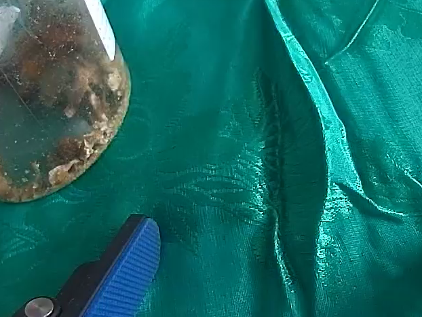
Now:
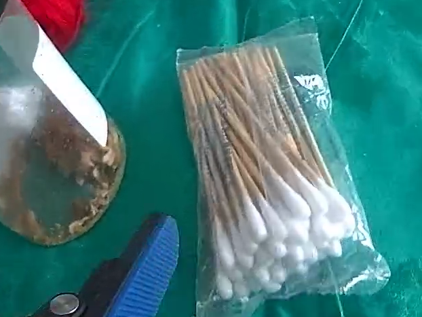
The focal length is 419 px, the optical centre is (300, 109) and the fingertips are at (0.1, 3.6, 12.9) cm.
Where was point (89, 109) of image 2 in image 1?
[97, 10]
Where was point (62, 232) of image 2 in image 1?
[38, 183]
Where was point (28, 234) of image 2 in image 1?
out of view
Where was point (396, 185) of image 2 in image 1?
out of view
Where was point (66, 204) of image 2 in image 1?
[45, 146]
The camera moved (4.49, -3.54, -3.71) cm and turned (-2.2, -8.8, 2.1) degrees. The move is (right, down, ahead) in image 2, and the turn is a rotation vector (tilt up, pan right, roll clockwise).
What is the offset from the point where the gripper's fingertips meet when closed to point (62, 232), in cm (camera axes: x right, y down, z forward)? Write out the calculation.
Same point in image 1: (38, 183)
Lens distortion: too large to triangulate
Estimated depth: about 16.3 cm
Right of the camera: about -10.9 cm
Down from the camera: about 5.6 cm
Offset = (right, down, depth) - fingertips = (-10.9, 5.6, 16.3) - (0.1, 3.6, 12.9) = (-11.0, 2.0, 3.4) cm
Between the fingers? no
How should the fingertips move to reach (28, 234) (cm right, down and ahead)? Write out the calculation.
Same point in image 1: out of view, so can't triangulate
Estimated depth: about 16.1 cm
Right of the camera: about -12.8 cm
Down from the camera: about 5.9 cm
Offset = (right, down, depth) - fingertips = (-12.8, 5.9, 16.1) - (0.1, 3.6, 12.9) = (-12.9, 2.3, 3.2) cm
Between the fingers? no
